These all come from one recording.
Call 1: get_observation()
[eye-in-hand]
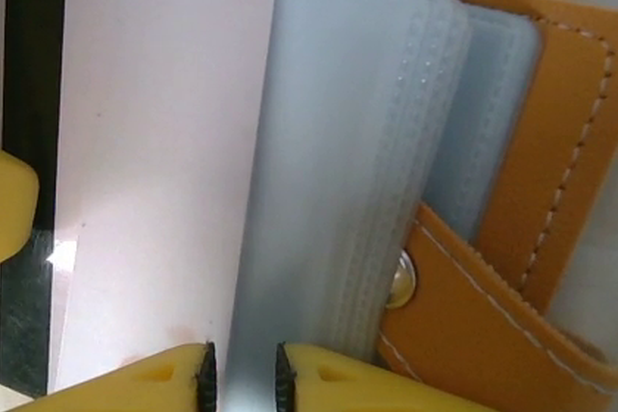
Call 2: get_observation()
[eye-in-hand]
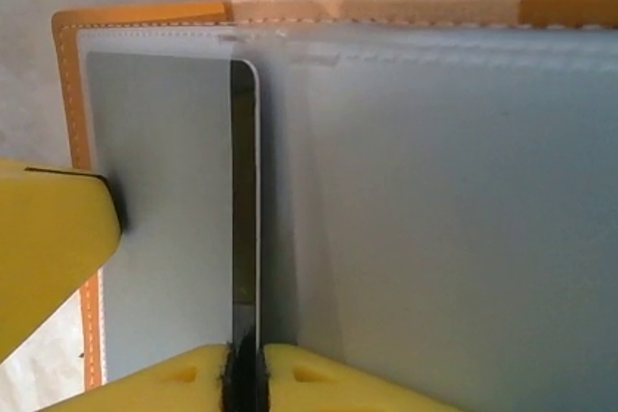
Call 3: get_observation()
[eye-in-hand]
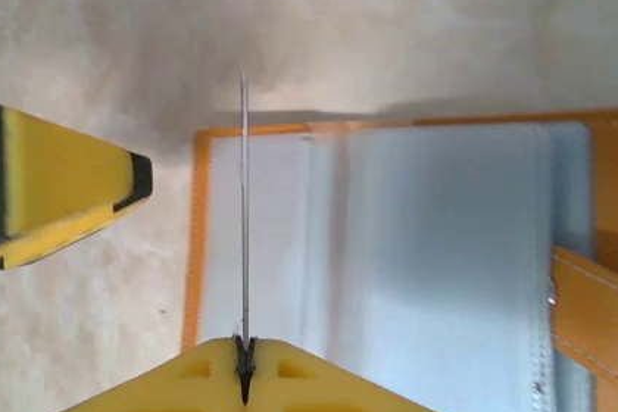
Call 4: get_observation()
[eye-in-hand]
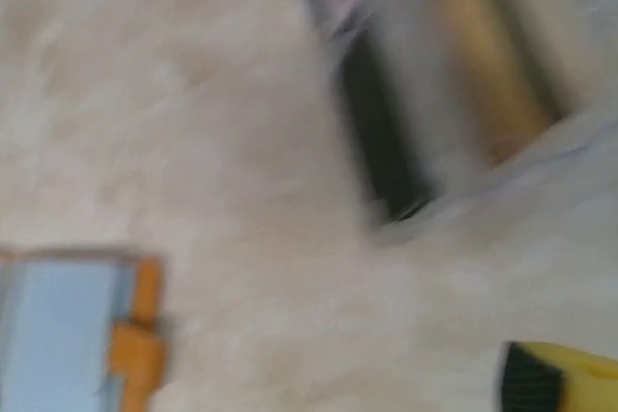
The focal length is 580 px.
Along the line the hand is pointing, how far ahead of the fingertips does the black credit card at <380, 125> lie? 0.165 meters
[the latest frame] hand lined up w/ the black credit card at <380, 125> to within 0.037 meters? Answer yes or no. no
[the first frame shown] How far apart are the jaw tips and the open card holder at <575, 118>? 0.061 meters
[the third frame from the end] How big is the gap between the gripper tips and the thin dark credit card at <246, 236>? 0.022 meters
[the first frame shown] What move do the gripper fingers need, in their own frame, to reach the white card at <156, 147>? 0.015 meters to the left / 0.032 meters up / 0.016 meters forward
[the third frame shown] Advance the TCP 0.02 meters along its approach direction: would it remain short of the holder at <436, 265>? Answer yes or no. yes
